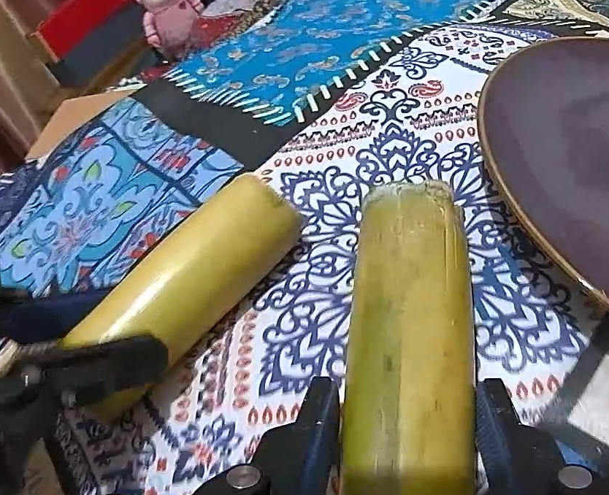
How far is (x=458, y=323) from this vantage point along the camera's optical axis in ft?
0.375

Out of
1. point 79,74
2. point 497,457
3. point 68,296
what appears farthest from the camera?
point 79,74

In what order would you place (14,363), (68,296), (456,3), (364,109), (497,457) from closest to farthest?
(497,457), (14,363), (68,296), (364,109), (456,3)

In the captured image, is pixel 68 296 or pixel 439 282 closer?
pixel 439 282

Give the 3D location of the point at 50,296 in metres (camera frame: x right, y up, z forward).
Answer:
(-0.101, -0.017, 0.156)

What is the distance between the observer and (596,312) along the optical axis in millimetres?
124

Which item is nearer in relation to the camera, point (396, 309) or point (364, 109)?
point (396, 309)

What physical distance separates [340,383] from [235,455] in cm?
4.1

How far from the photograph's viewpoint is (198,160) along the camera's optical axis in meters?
0.240

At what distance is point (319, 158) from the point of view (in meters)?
0.210

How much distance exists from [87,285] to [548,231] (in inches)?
8.12

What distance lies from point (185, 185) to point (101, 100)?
0.522 m

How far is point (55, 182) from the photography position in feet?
1.033

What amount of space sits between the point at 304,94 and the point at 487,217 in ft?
0.439

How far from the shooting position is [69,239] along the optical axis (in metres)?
0.261

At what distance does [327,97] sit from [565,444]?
0.202 m

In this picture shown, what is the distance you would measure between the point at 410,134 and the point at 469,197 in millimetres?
51

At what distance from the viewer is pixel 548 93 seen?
0.175 m

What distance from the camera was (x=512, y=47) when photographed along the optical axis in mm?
212

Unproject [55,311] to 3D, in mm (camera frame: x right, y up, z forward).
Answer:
(-98, -22, 156)

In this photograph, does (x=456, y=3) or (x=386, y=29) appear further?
(x=456, y=3)

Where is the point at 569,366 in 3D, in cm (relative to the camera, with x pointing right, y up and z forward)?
(8.1, -3.6, 11.8)

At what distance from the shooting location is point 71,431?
0.157 m
